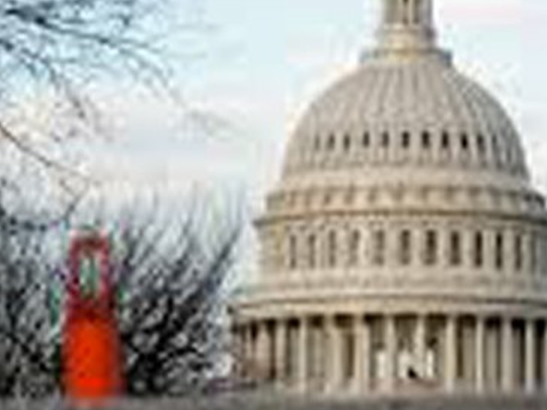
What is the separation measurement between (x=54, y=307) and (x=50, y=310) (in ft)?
0.31

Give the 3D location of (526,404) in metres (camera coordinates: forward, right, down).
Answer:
(4.78, 0.34, 0.27)

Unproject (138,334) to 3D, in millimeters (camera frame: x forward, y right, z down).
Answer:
(53873, -2060, 1981)

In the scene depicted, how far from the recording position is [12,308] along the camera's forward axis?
179 feet

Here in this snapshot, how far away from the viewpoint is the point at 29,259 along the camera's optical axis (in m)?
55.0

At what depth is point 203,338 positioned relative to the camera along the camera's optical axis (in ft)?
190

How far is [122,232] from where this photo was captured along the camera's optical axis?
57549 millimetres

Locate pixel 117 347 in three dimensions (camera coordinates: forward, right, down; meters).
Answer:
(5.40, -0.24, 0.22)

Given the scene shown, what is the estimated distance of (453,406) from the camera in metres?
4.78

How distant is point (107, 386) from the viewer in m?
5.26

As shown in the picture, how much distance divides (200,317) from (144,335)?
3.75 m

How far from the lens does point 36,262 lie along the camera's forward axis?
55.7 metres

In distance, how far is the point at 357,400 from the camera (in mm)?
4796

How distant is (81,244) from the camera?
514 cm
